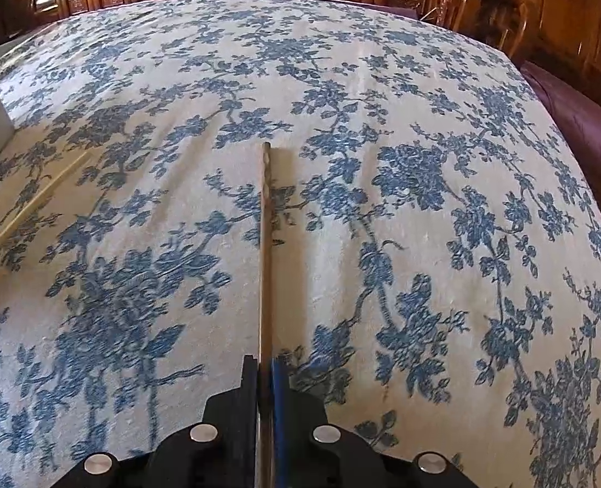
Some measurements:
(1) Of the point at (453, 86) and the point at (140, 391), which has the smaller depth?
Solution: Looks like the point at (140, 391).
(2) Of the point at (288, 28) and the point at (245, 288), which has the smaller depth?
Solution: Looks like the point at (245, 288).
(3) Estimate how far from the lens the point at (409, 297) is.
Solution: Looks like 0.151m.
(4) What distance separates the point at (69, 280) from the camera?
Solution: Estimated at 0.142m.
(5) Checking: how far is the point at (392, 324) from my camera right now?
Solution: I'd say 0.142m.
(6) How far would I have to move to get from the point at (288, 28) to the point at (392, 324) in a straight line?
Solution: Around 0.390m.
